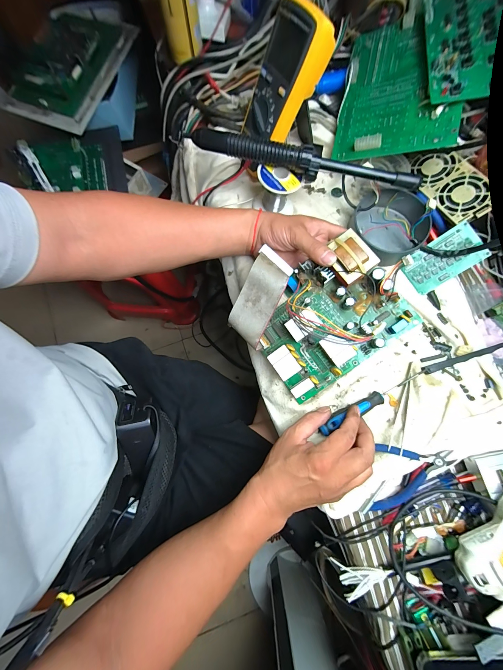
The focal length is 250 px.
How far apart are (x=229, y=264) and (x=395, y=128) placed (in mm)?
309

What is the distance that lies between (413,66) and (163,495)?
72.7cm

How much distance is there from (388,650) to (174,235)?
57.4cm

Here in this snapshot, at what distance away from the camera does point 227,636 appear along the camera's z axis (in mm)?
833

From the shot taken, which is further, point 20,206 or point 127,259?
point 127,259

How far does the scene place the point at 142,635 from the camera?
0.241 meters

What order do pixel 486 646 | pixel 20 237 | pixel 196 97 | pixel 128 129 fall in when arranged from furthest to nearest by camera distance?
pixel 128 129 > pixel 196 97 > pixel 486 646 > pixel 20 237

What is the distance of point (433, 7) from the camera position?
34.2cm

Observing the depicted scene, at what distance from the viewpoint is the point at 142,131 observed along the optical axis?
70.1cm

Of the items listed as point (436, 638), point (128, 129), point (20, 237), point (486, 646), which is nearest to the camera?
point (20, 237)

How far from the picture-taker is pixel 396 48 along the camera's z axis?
37.3 centimetres

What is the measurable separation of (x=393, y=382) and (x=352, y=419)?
9.8 cm

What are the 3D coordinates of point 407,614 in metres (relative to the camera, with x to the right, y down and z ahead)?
(0.186, 0.333, 0.296)

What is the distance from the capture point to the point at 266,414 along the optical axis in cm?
47.2

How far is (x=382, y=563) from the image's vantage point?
0.305 m

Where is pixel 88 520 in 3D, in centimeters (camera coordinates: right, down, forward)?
(-18.3, 20.7, 27.7)

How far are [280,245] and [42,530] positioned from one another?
409 mm

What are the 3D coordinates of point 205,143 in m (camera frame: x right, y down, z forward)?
(-0.063, -0.259, 0.336)

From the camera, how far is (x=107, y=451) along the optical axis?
28.3 centimetres

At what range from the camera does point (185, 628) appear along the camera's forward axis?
0.821 ft

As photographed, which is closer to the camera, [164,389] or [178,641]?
[178,641]

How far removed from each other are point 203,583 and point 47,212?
1.320 ft

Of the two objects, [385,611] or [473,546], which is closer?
[473,546]
